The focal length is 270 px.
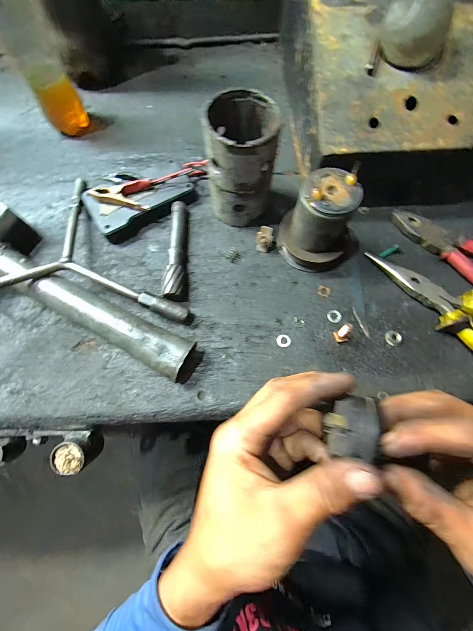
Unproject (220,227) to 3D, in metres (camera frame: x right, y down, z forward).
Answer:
(-0.019, -0.104, 0.320)

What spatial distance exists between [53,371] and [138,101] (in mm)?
396

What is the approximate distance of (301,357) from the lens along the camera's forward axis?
0.883 feet

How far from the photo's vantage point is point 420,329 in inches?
10.96

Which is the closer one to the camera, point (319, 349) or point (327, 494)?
point (327, 494)

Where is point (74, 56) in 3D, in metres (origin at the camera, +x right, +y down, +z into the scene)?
(-0.222, -0.354, 0.371)

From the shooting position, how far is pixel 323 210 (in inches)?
9.02

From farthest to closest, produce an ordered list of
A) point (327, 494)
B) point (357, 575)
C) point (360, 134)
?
point (357, 575) > point (360, 134) > point (327, 494)

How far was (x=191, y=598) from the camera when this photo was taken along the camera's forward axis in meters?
0.164

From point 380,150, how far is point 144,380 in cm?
31.6

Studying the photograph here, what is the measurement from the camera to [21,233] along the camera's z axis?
29.7 cm

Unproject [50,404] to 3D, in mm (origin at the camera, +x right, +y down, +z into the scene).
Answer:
(-174, 83, 253)

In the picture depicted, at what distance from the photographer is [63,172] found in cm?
35.4

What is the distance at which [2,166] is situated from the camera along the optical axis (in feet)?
1.178

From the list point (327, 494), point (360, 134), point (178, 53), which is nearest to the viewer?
point (327, 494)

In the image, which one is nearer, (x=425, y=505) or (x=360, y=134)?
(x=425, y=505)

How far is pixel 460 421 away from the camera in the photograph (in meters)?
0.146

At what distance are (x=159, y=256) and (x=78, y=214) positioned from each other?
103 mm

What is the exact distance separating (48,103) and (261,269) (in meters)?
0.342

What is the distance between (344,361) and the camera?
267 millimetres

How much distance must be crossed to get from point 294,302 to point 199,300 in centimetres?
10.1

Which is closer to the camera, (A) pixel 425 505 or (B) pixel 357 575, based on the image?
(A) pixel 425 505

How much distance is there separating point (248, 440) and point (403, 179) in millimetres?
339
